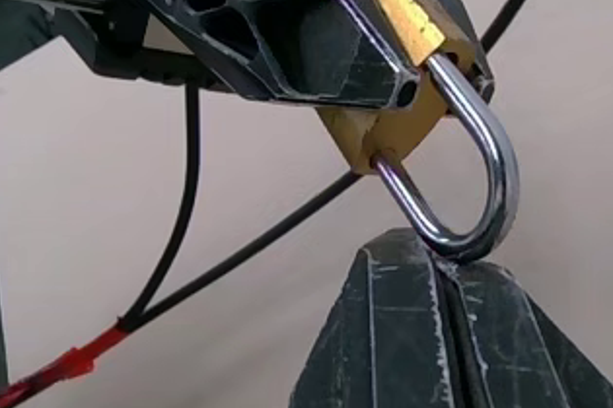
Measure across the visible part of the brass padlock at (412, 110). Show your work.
Real size ≈ 2.1 cm
Edges: (351, 165), (478, 53)
Size in pixels = √((478 − 351)² + (165 − 53)²) = 169 px
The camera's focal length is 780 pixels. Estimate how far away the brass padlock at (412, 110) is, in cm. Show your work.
Distance from the camera = focal length × real size ÷ size in pixels = 780 × 2.1 ÷ 169 = 9.7 cm
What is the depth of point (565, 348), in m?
0.074
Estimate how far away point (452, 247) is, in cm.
8.3
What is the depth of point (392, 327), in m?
0.071
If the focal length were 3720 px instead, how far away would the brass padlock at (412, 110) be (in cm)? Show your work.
Distance from the camera = focal length × real size ÷ size in pixels = 3720 × 2.1 ÷ 169 = 46.2 cm
